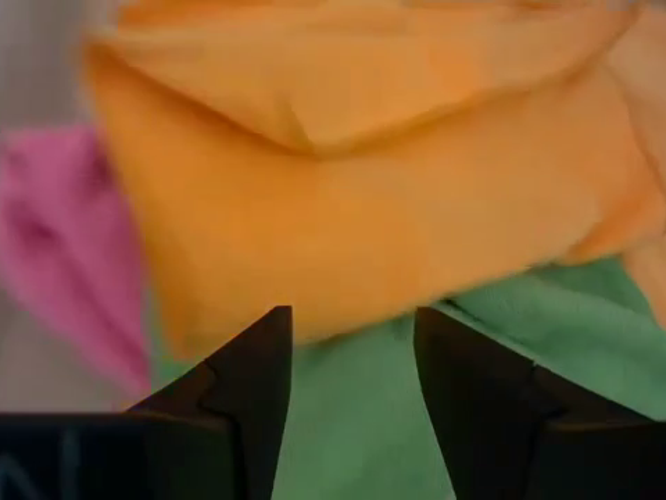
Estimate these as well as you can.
Determine which of the green towel at (569, 314) and the orange towel at (378, 150) is farther from the gripper's fingertips and name it.
green towel

What should the robot do to move the orange towel at (378, 150) to where the pink towel at (63, 250) is? Give the distances along the camera's left/right, up/down and forward/back. Report lengths in inches. Use signs: + is left and down and forward.
4.1, 1.7, -1.9

